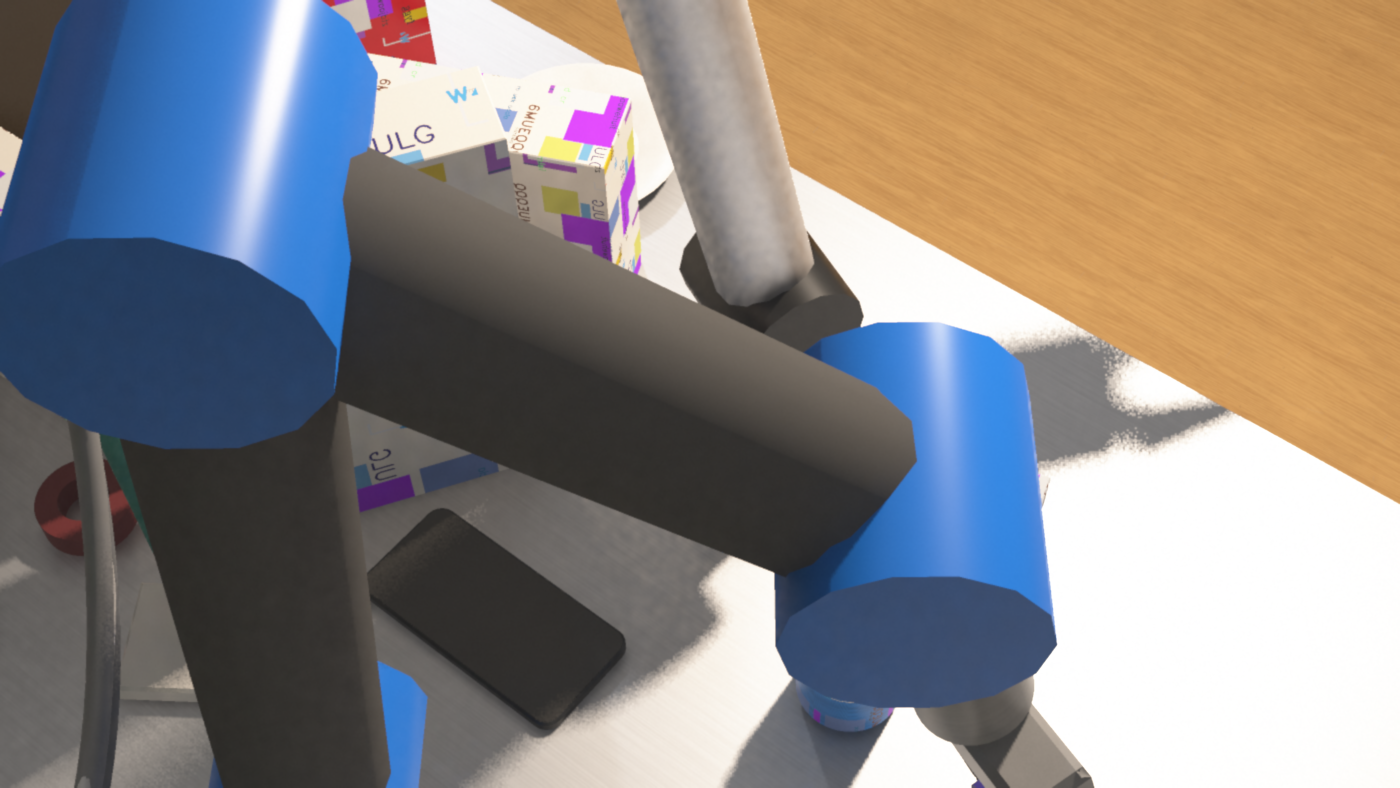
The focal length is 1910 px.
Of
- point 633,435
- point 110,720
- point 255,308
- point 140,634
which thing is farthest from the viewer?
point 140,634

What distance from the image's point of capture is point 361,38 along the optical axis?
1348 mm

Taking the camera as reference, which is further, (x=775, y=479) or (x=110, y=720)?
(x=110, y=720)

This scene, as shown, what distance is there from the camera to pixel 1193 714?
43.19 inches

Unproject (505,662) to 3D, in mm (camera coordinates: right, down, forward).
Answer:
(-114, 157, 1115)

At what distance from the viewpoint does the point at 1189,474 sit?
1.19 meters

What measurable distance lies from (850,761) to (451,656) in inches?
9.46

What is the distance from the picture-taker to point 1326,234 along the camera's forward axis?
6.900 ft

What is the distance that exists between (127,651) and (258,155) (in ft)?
2.19

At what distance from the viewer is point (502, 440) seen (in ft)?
1.96

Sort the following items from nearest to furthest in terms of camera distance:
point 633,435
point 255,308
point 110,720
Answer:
point 255,308, point 633,435, point 110,720

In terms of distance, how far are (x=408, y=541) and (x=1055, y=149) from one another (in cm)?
123.3

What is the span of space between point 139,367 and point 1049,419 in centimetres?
77.9

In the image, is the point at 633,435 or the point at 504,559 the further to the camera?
the point at 504,559

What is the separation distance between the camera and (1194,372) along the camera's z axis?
199.7 cm

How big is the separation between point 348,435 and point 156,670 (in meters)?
0.51

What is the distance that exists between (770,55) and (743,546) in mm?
1693

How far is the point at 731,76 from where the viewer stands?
87.0 centimetres

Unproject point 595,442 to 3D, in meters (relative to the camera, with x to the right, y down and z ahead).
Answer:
(-0.033, 0.015, 0.604)

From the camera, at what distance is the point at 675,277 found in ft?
4.24

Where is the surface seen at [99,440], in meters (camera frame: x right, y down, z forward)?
(-0.288, 0.022, 0.913)

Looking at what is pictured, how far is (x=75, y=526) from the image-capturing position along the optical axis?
3.815ft
